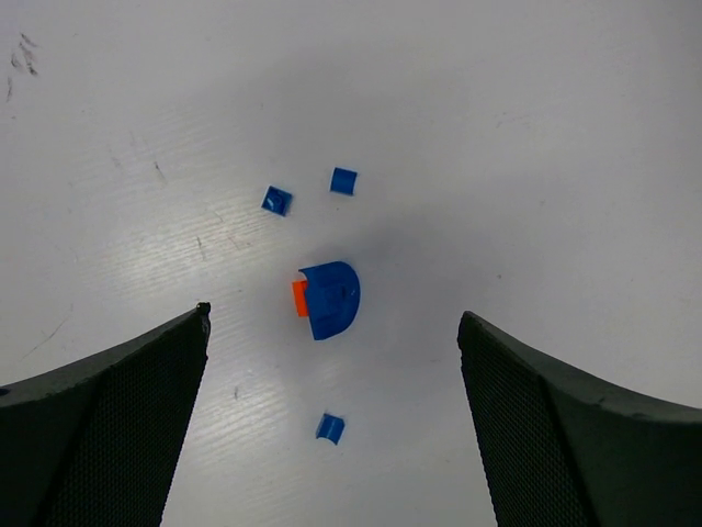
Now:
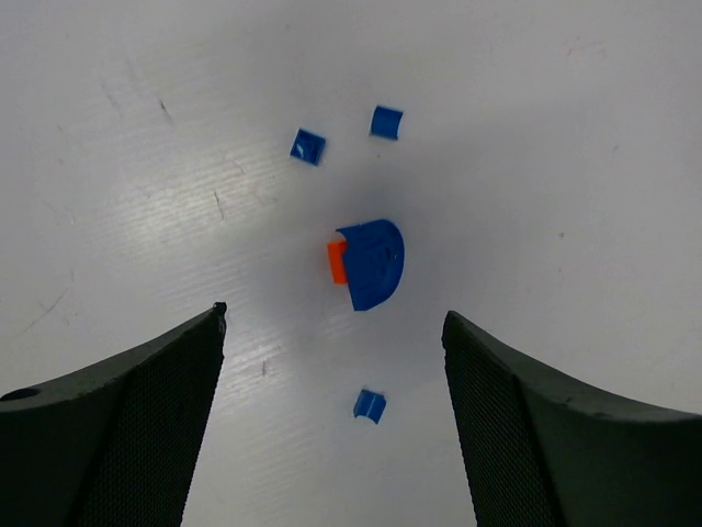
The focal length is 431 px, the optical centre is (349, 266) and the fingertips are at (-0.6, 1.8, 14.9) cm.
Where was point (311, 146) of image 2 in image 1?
[279, 200]
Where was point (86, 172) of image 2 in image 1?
[90, 220]
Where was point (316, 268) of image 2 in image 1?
[283, 303]
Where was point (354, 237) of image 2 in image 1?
[313, 276]
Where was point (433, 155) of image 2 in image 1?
[384, 208]
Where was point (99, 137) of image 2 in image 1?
[103, 191]
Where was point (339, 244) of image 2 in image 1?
[301, 282]
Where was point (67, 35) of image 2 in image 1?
[84, 112]
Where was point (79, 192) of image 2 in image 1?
[83, 236]
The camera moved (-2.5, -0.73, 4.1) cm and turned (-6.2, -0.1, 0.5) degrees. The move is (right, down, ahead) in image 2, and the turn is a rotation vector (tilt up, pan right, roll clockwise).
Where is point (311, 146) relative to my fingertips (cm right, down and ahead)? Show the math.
Match in image 1: (279, 200)
Lens distortion: small
Corrected for the turn = (279, 200) rotated by (6.2, 0.1, -0.5) degrees = (277, 152)
Disparity in x = 277 - 311 = -34 px
Pixels from centre = 277 - 349 = -72 px
Depth = (focal length * move right - pixels from centre * move ahead) / disparity = (431 * (-2.5) - (-72) * 4.1) / (-34) = (-1077.5 - (-295.2)) / (-34) = -782.3 / (-34) = 23.0 cm
Right of the camera = (x - centre x) * depth / focal length = (311 - 349) * 23.0 / 431 = -2.0 cm
Down from the camera = (y - centre y) * depth / focal length = (146 - 266) * 23.0 / 431 = -6.4 cm
Offset = (right, down, depth) - fingertips = (-2.0, -6.4, 23.0) - (-0.6, 1.8, 14.9) = (-1.4, -8.2, 8.1) cm
Would the fingertips close on that exact spot? no
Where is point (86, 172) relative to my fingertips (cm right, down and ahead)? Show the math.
Match in image 1: (90, 220)
Lens distortion: small
Corrected for the turn = (90, 220) rotated by (6.2, 0.1, -0.5) degrees = (86, 174)
Disparity in y = 174 - 172 = 2 px, too small to triangulate
Estimated depth ≈ 23.2 cm
Right of the camera ≈ -14.4 cm
Down from the camera ≈ -5.1 cm
Offset = (right, down, depth) - fingertips = (-14.4, -5.1, 23.2) - (-0.6, 1.8, 14.9) = (-13.8, -6.9, 8.3) cm
Would the fingertips close on that exact spot? no
